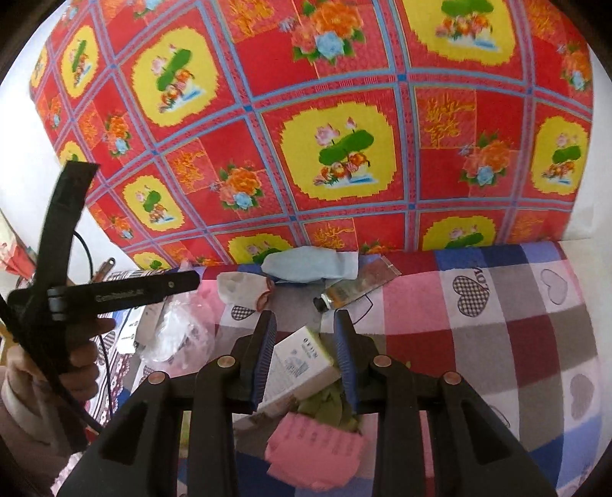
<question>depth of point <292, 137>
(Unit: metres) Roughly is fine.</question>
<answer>0.22</answer>
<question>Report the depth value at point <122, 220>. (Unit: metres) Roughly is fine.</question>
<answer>0.35</answer>
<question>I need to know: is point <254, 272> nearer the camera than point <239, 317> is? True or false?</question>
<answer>False.</answer>
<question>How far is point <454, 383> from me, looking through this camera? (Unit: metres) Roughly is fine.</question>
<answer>0.06</answer>
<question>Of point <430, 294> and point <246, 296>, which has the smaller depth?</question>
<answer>point <430, 294></answer>
